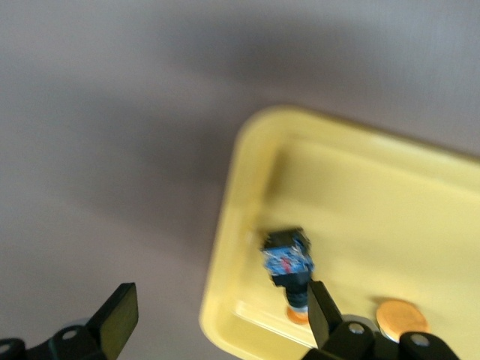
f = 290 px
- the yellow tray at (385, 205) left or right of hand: Right.
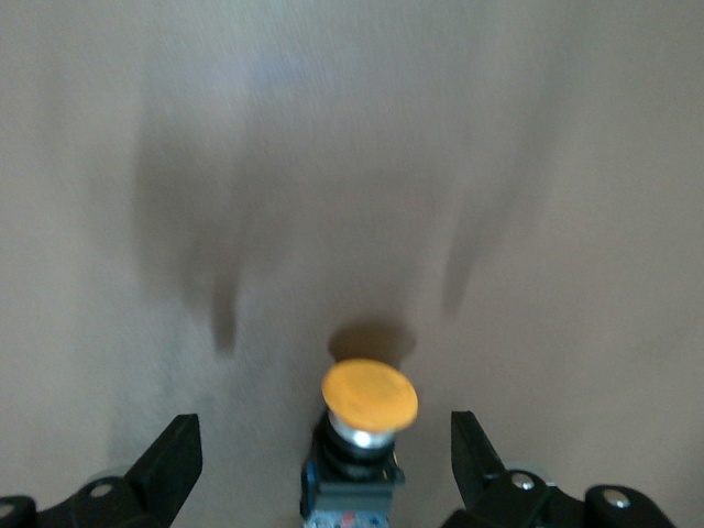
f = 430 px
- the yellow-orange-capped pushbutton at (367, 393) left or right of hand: Right.
